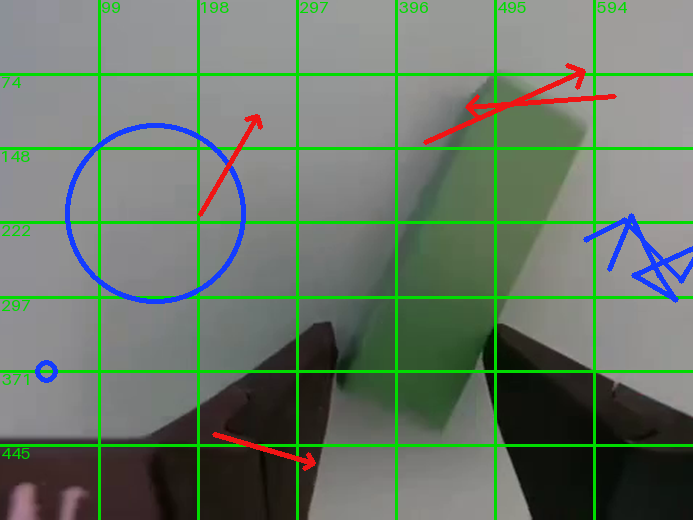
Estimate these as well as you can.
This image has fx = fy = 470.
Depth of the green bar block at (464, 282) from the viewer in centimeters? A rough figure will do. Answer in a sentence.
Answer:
In this image, the depth of the green bar block at (464, 282) is roughly 10cm.
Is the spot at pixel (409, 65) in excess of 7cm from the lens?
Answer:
Yes
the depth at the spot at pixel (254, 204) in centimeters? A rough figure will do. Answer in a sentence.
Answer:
From the lens, the spot at pixel (254, 204) is about 10cm away.
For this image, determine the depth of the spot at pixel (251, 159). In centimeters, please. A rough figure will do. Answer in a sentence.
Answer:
The spot at pixel (251, 159) lies at roughly 10cm from the camera.
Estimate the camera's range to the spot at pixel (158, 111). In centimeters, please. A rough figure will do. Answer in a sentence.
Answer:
Looking through the camera, the spot at pixel (158, 111) is about 10cm away.
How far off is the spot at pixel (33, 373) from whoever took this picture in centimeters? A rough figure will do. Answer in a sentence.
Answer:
Seen from the camera, the spot at pixel (33, 373) lies at a depth of 10cm.
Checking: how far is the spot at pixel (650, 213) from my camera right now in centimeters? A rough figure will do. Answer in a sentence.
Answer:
By my estimate, the spot at pixel (650, 213) is 11cm from the camera.
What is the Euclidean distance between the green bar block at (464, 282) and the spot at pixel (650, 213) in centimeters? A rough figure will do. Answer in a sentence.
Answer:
The green bar block at (464, 282) and the spot at pixel (650, 213) are 5cm apart.
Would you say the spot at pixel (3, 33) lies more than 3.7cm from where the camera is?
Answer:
Yes
